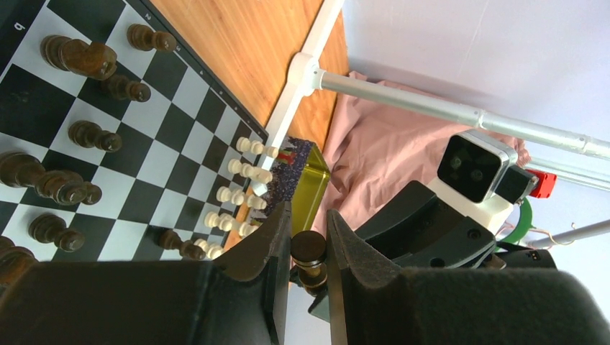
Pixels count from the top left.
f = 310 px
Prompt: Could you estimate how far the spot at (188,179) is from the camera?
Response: The depth is 28.0 centimeters.

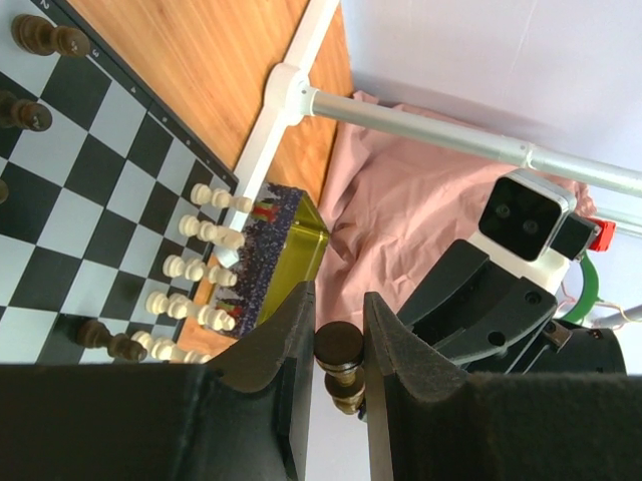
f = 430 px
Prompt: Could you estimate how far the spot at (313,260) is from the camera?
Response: The depth is 60.6 centimeters.

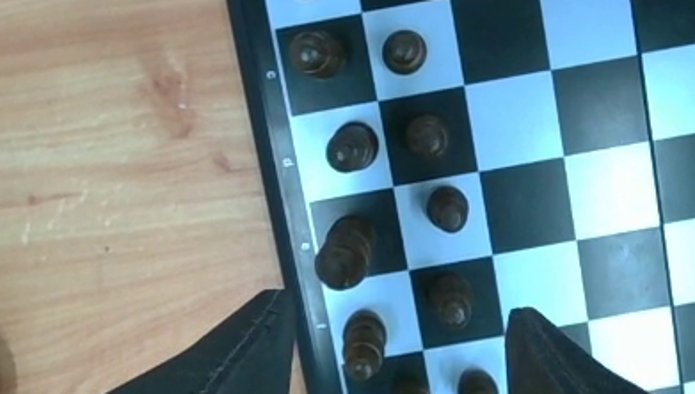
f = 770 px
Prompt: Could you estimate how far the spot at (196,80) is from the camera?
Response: The depth is 29.8 centimeters.

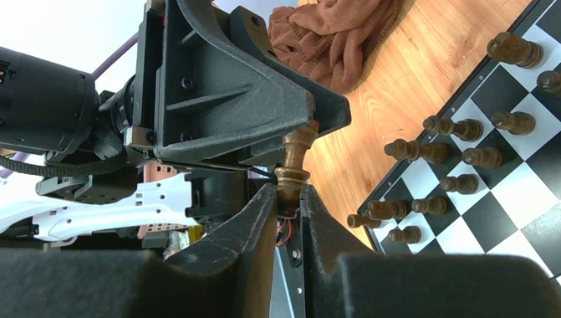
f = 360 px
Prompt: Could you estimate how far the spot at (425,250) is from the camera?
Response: The depth is 29.5 centimeters.

